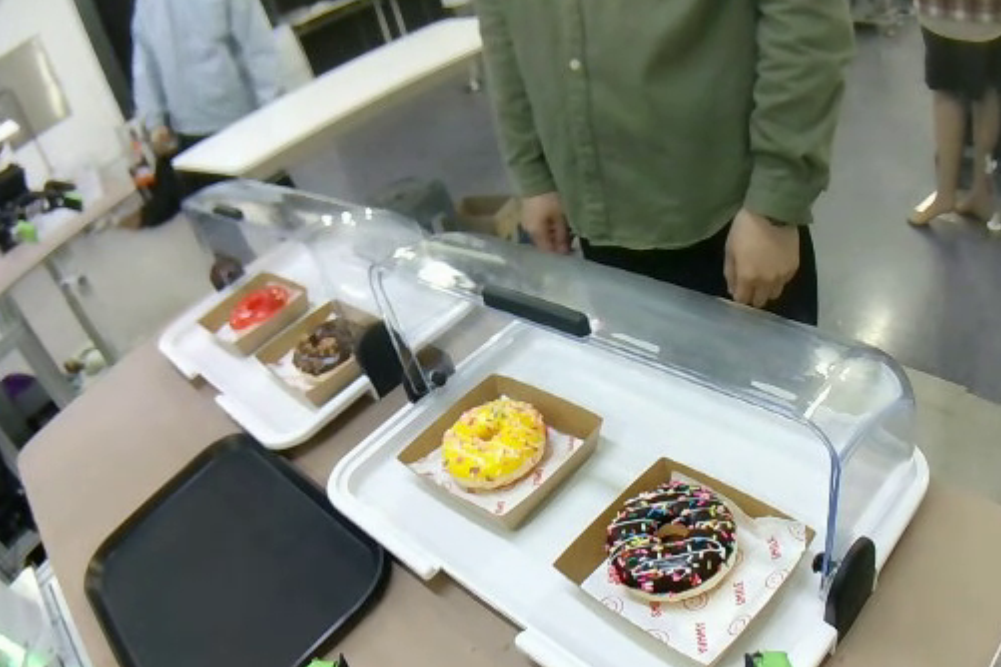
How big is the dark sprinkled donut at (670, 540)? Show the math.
Actual span ≈ 9.1 cm
Edge pixels: (607, 556), (733, 524)
Span in the image = √((733 − 607)² + (556 − 524)²) = 130 px
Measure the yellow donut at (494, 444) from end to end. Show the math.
Actual span ≈ 9.3 cm
Edge pixels: (444, 464), (543, 427)
Span in the image = √((543 − 444)² + (464 − 427)²) = 106 px
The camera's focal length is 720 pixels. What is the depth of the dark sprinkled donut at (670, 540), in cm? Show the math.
Distance from the camera = focal length × actual span / span in the image = 720 × 9.1 / 130 = 50.4 cm
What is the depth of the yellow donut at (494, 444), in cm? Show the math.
Distance from the camera = focal length × actual span / span in the image = 720 × 9.3 / 106 = 63.2 cm
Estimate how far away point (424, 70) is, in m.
1.672
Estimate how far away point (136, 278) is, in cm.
333.0
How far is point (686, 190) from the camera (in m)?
0.775
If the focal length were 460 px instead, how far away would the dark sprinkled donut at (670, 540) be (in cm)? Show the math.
Distance from the camera = focal length × actual span / span in the image = 460 × 9.1 / 130 = 32.2 cm
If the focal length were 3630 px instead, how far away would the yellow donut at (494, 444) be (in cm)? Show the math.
Distance from the camera = focal length × actual span / span in the image = 3630 × 9.3 / 106 = 318.5 cm
